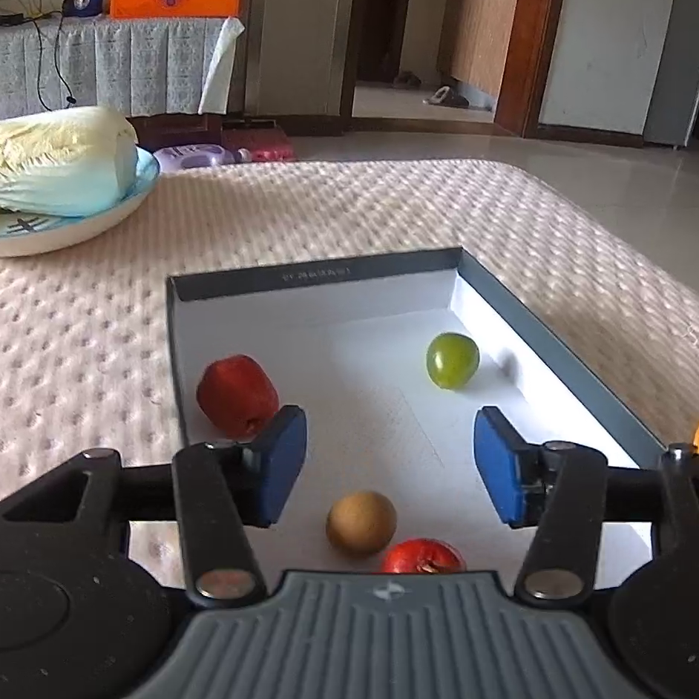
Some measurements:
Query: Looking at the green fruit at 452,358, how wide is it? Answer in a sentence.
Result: The width across the green fruit at 452,358 works out to 26 mm.
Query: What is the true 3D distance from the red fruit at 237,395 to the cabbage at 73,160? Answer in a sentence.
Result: Measured point to point, the red fruit at 237,395 and the cabbage at 73,160 are 243 mm apart.
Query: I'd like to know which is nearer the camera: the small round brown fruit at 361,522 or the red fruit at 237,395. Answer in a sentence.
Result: Between the red fruit at 237,395 and the small round brown fruit at 361,522, the nearer to the camera turns out to be the small round brown fruit.
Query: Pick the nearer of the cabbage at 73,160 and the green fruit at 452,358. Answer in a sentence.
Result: Between the cabbage at 73,160 and the green fruit at 452,358, the one that comes first in depth is the green fruit.
